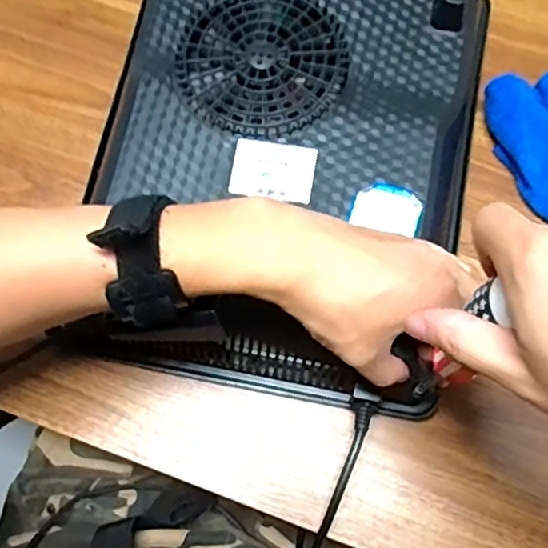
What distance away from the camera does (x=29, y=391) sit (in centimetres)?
44.3

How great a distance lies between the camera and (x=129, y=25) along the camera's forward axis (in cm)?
53.3

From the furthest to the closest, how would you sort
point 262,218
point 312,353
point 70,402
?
1. point 70,402
2. point 312,353
3. point 262,218

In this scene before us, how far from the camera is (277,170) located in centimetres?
43.5

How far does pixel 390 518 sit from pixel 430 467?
0.143 ft

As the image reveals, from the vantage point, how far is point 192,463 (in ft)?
1.391

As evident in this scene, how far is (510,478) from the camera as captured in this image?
41.1cm

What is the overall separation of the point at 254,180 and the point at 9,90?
240mm

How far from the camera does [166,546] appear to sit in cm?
52.6

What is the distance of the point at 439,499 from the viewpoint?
1.339ft

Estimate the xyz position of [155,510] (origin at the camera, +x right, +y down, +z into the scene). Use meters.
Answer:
(-0.110, 0.221, 0.566)

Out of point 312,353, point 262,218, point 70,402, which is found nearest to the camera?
point 262,218

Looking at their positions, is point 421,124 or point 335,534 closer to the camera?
point 335,534

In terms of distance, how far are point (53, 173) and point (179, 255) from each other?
0.242 m

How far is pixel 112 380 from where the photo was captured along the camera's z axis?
44.2 centimetres

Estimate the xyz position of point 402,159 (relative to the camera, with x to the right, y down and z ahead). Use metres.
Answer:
(0.088, -0.077, 0.434)

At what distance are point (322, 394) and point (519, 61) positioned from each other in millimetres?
320

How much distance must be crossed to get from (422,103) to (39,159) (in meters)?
0.295

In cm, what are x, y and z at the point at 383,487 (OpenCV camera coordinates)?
(7.4, 14.5, 41.1)

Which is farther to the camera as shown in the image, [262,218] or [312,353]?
[312,353]

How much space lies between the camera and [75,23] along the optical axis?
1.768 ft

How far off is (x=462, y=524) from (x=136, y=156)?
33.3cm

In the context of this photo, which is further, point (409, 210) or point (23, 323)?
point (409, 210)
